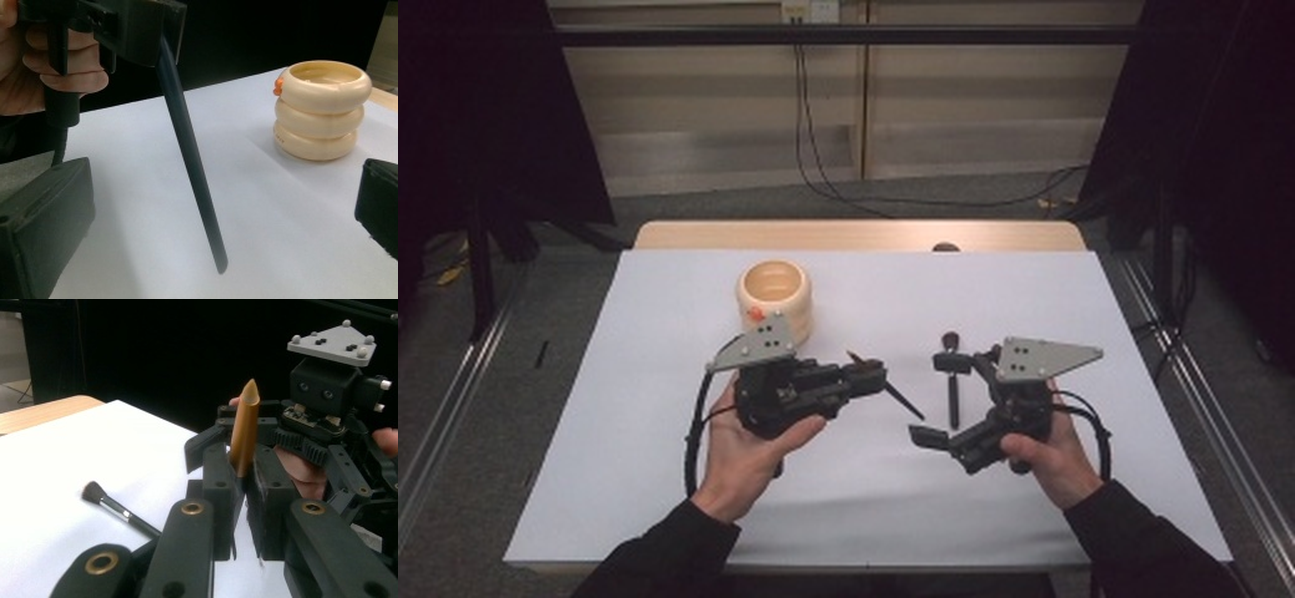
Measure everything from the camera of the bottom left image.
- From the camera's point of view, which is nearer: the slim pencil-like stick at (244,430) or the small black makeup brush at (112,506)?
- the slim pencil-like stick
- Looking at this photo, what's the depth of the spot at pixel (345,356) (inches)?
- approximately 6.4 in
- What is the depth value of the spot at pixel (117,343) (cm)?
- approximately 131.2 cm
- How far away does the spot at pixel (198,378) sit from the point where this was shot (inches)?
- approximately 46.0 in
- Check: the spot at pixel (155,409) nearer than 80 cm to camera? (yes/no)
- no
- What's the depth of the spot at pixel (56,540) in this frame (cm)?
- approximately 28.1 cm
